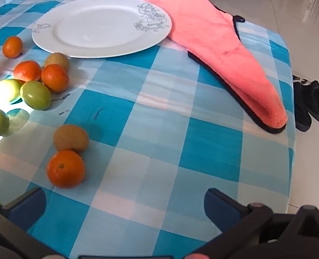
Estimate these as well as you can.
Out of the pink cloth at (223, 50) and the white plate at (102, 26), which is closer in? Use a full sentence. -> Between the pink cloth at (223, 50) and the white plate at (102, 26), the one more in the foreground is the pink cloth.
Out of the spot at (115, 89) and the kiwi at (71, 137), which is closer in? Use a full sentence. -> Between the spot at (115, 89) and the kiwi at (71, 137), the one more in the foreground is the kiwi at (71, 137).
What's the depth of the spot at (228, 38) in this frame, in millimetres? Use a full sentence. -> Looking through the camera, the spot at (228, 38) is about 283 millimetres away.
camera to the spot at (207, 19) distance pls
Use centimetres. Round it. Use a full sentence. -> The depth of the spot at (207, 19) is 32 centimetres.
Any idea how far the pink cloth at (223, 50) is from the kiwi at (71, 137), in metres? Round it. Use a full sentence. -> The actual distance between the pink cloth at (223, 50) and the kiwi at (71, 137) is close to 0.20 metres.
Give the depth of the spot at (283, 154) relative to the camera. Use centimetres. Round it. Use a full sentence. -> Along the camera's viewing axis, the spot at (283, 154) is 22 centimetres out.
